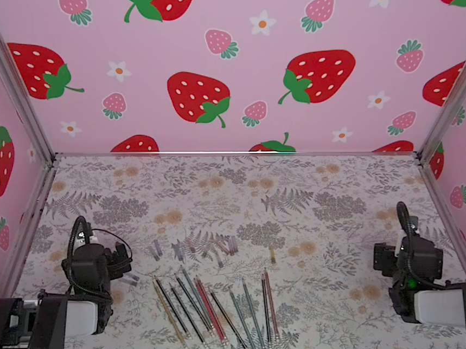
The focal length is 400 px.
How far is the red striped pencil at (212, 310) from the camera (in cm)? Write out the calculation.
Edge pixels: (197, 279), (226, 342)
Real span ≈ 16.2 cm
Span in the image = √((226 - 197)² + (342 - 279)²) = 69 px
Depth = focal length · real span / span in the image = 400 · 16.2 / 69 = 93.9 cm
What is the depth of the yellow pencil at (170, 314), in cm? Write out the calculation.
Edge pixels: (153, 281), (188, 346)
Real span ≈ 17.4 cm
Span in the image = √((188 - 153)² + (346 - 281)²) = 74 px
Depth = focal length · real span / span in the image = 400 · 17.4 / 74 = 94.1 cm
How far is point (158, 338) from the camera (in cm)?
88.4
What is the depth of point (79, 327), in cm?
62.4
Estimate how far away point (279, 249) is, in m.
1.027
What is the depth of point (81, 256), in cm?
74.5
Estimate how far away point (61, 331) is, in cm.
50.2
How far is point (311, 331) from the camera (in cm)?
89.3
